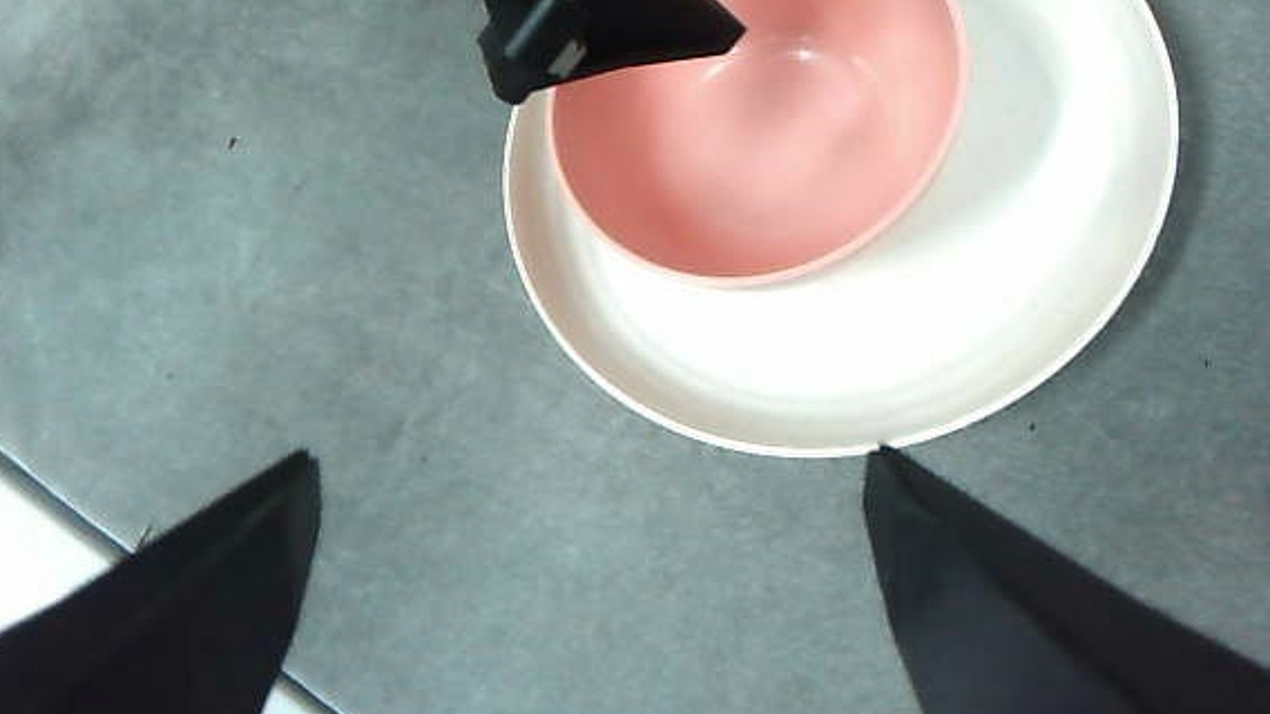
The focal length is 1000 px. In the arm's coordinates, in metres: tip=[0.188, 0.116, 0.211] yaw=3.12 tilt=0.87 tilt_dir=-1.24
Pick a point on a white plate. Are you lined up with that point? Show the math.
White plate: at (898, 344)
Spot straight below the gripper: (846, 608)
Gap right in the picture ≈ 0.023 m
Gap up in the picture ≈ 0.074 m
Picture right, in the arm's axes = (cos(yaw), sin(yaw)) = (cos(3.12), sin(3.12)) = (-1.000, 0.022)
Picture up, in the arm's axes = (-sin(yaw), cos(yaw)) = (-0.022, -1.000)
Move = gap right × picture right + gap up × picture up = 0.023 × (-1.000, 0.022) + 0.074 × (-0.022, -1.000) = (-0.025, -0.073) m
New position = tip + move = (0.188, 0.116) + (-0.025, -0.073) = (0.163, 0.043) m
Distance to move = √((-0.025)² + (-0.073)²) = 0.077 m
Lined up (within 0.02 m)? 0.077 ≥ 0.02, so no
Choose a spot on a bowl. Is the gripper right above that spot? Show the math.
Bowl: at (755, 163)
Spot straight below the gripper: (846, 608)
Gap right in the picture ≈ -0.014 m
Gap up in the picture ≈ 0.140 m
Picture right, in the arm's axes = (cos(yaw), sin(yaw)) = (cos(3.12), sin(3.12)) = (-1.000, 0.022)
Picture up, in the arm's axes = (-sin(yaw), cos(yaw)) = (-0.022, -1.000)
Move = gap right × picture right + gap up × picture up = -0.014 × (-1.000, 0.022) + 0.140 × (-0.022, -1.000) = (0.011, -0.140) m
New position = tip + move = (0.188, 0.116) + (0.011, -0.140) = (0.199, -0.024) m
Distance to move = √(0.011² + (-0.140)²) = 0.140 m
Lined up (within 0.02 m)? 0.140 ≥ 0.02, so no
